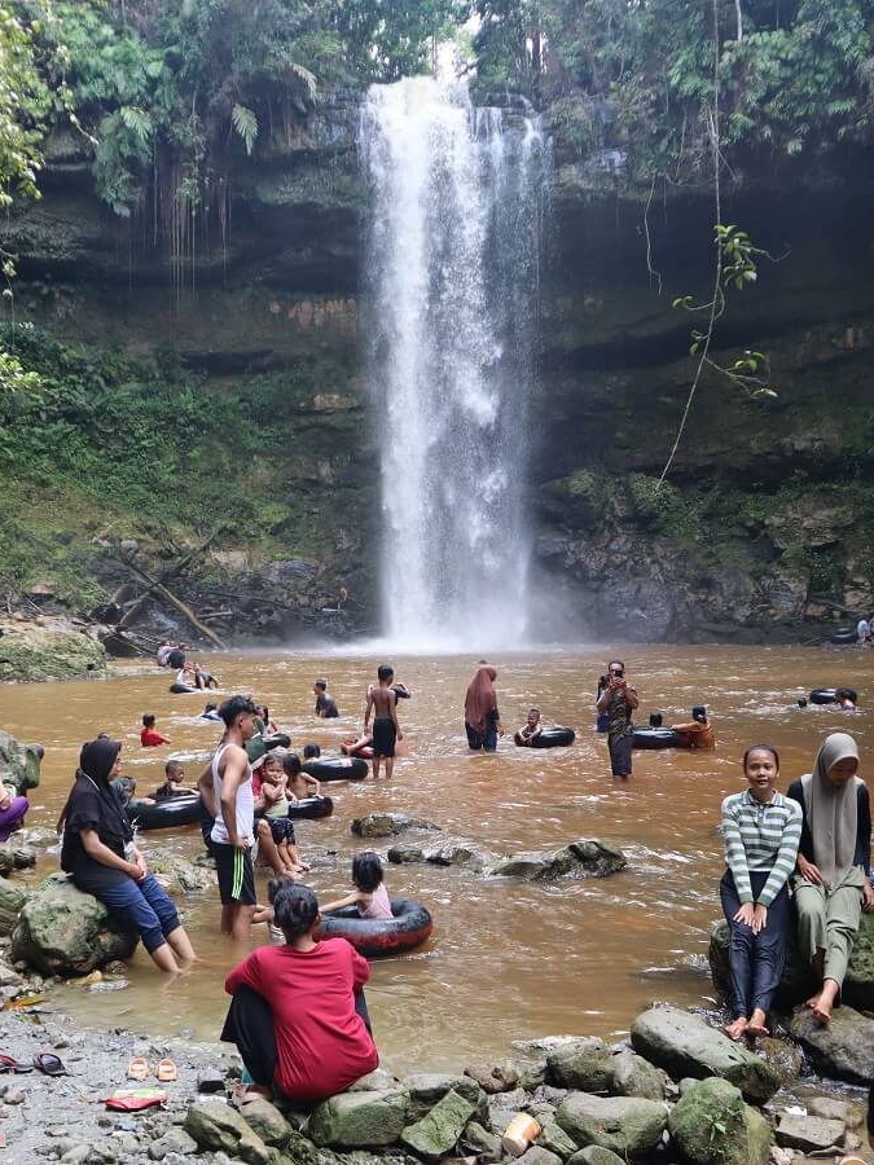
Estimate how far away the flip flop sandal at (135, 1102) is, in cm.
394.5
